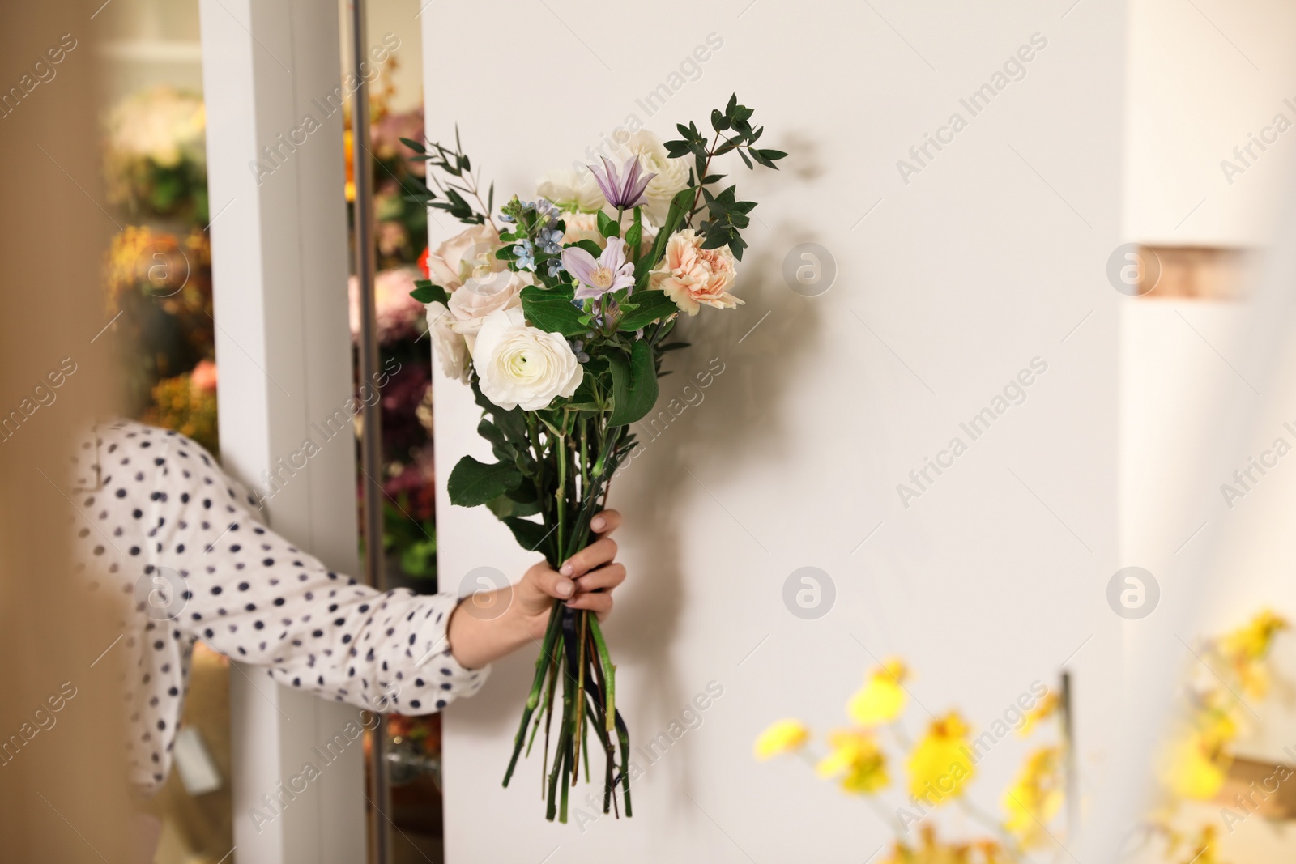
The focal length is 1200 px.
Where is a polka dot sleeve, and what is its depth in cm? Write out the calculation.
Pixel: (241, 593)
Edges: (86, 504), (444, 706)
Size in pixels = √((444 − 86)² + (706 − 504)²) = 411 px
Real size ≈ 32.5 cm
Distance = focal length × real size / size in pixels = 1200 × 32.5 / 411 = 94.9 cm
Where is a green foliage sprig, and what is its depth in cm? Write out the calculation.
Pixel: (703, 177)
Edges: (718, 248), (730, 96)
Size in pixels = √((730 − 718)² + (248 − 96)²) = 152 px
Real size ≈ 9.9 cm
Distance = focal length × real size / size in pixels = 1200 × 9.9 / 152 = 78.2 cm
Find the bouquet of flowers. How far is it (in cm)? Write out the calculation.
Pixel: (576, 367)
Edges: (550, 818), (633, 134)
Size in pixels = √((633 − 550)² + (818 − 134)²) = 689 px
Real size ≈ 44.8 cm
Distance = focal length × real size / size in pixels = 1200 × 44.8 / 689 = 78.0 cm
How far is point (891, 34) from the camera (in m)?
0.809
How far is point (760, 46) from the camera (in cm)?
85.1
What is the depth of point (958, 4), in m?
0.792
